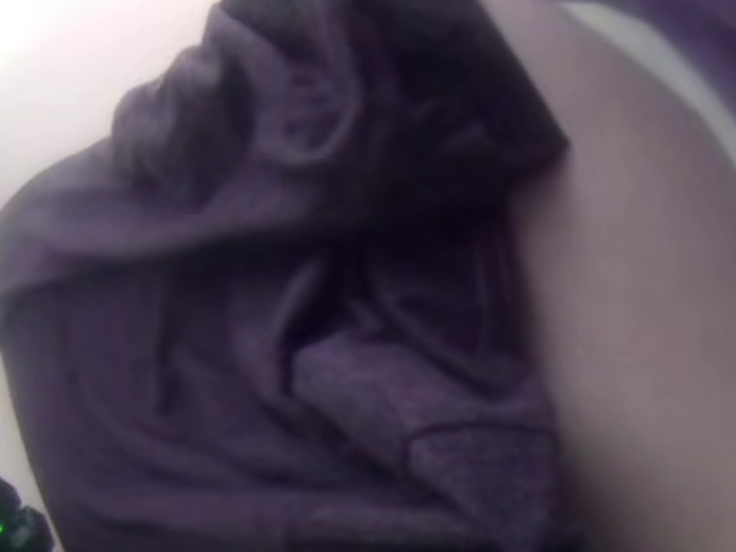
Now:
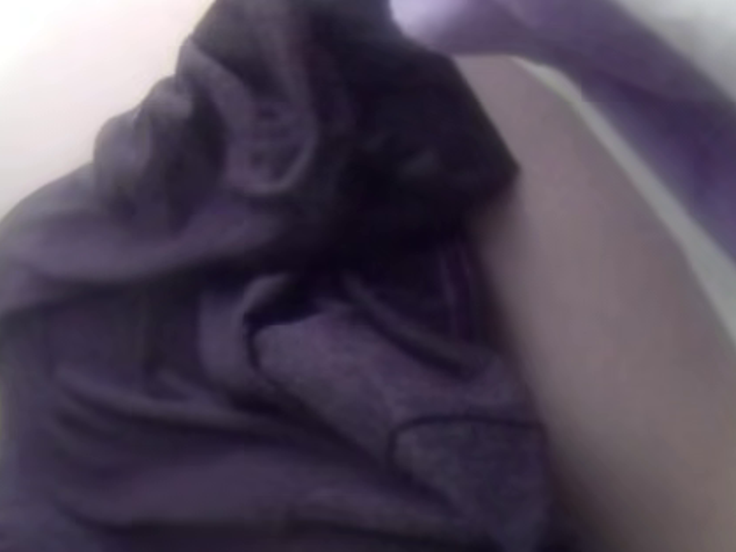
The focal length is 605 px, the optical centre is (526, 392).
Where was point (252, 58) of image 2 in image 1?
[287, 23]
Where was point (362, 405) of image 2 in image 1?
[391, 389]
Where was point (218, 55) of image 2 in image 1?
[250, 20]
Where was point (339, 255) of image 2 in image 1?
[371, 229]
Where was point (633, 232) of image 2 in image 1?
[684, 215]
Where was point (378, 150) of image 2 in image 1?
[417, 116]
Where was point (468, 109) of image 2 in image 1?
[511, 80]
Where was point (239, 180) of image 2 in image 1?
[271, 150]
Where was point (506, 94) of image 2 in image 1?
[555, 64]
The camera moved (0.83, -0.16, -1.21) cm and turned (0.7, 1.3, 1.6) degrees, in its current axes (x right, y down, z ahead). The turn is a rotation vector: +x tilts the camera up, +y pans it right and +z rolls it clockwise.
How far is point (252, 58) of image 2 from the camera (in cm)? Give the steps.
Match in image 1: (287, 23)
Lens distortion: too large to triangulate
Estimated depth ≈ 16.0 cm
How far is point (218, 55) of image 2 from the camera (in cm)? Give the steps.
Match in image 1: (250, 20)
Lens distortion: too large to triangulate
Estimated depth ≈ 16.9 cm
